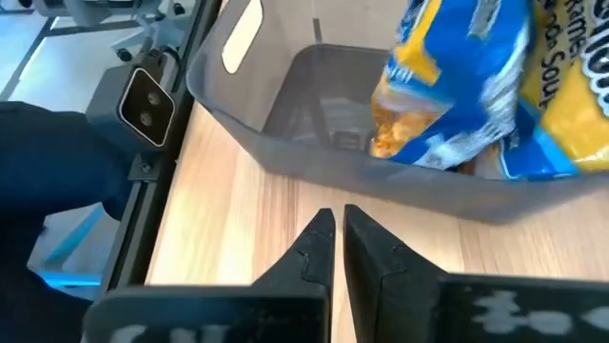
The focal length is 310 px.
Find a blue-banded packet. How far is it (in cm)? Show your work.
Pixel: (444, 95)
Edge pixels: (385, 68), (516, 90)
Size in pixels = sqrt((516 - 385)**2 + (90 - 68)**2) = 133 px
Real size ~ 5.2 cm
Depth = focal length * real size / size in pixels = 310 * 5.2 / 133 = 12.1 cm
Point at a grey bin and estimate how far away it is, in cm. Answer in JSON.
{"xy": [288, 104], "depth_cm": 23.9}
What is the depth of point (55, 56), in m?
1.65
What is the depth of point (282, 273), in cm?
6.1
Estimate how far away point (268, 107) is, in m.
0.24
